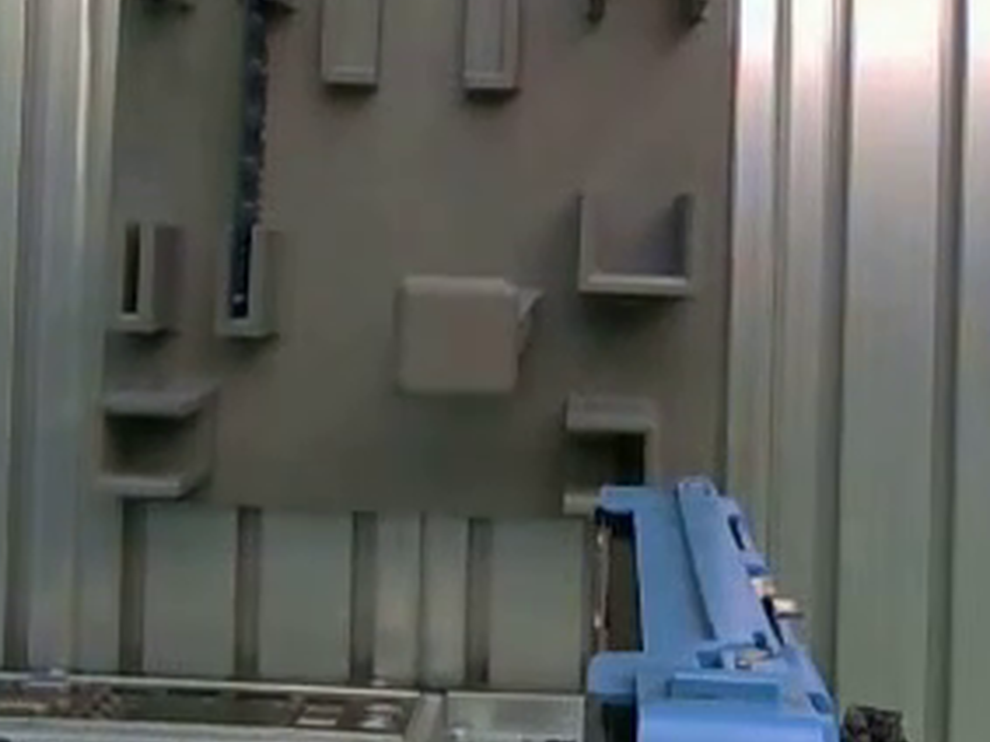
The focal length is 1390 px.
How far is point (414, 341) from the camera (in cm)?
33.1
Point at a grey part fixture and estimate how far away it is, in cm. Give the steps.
Pixel: (425, 113)
Endpoints: (114, 181), (730, 203)
Apparent size = √((730 − 114)² + (203 − 181)²) = 616 px
True size ≈ 20.8 cm
Distance from the camera = focal length × true size / apparent size = 1390 × 20.8 / 616 = 46.9 cm
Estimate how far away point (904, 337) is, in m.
0.477
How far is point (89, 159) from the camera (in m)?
0.474
